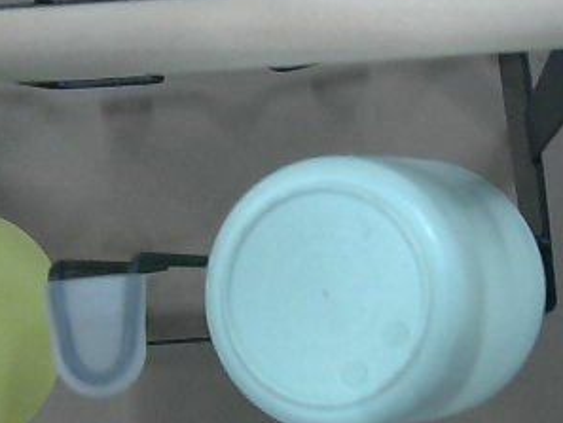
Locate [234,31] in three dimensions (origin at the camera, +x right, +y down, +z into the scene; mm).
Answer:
(-8, -33, 163)

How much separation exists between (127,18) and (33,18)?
18mm

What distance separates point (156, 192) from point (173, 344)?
0.059 metres

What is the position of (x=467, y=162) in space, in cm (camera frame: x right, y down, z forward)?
(7.1, -1.9, 32.9)

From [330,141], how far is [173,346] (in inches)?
3.92

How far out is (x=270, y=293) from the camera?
18.5 centimetres

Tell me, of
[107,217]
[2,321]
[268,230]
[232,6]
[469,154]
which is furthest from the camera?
[107,217]

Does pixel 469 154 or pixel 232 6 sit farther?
pixel 469 154

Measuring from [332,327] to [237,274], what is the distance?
0.076 feet

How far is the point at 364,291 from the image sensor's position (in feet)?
0.588

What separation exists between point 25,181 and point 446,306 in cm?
23.0

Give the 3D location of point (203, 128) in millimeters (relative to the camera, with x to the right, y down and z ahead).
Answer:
(-30, -32, 349)

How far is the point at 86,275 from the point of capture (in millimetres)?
191

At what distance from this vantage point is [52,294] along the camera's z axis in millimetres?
190

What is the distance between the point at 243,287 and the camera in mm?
187

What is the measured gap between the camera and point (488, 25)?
0.510 feet

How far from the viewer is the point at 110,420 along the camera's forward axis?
350mm

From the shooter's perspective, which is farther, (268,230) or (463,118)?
(463,118)

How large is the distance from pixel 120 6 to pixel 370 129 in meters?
0.180

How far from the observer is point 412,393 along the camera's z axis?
0.176 meters

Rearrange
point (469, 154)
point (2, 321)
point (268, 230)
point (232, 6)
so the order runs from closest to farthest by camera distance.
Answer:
1. point (232, 6)
2. point (268, 230)
3. point (2, 321)
4. point (469, 154)

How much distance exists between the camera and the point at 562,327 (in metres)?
0.319
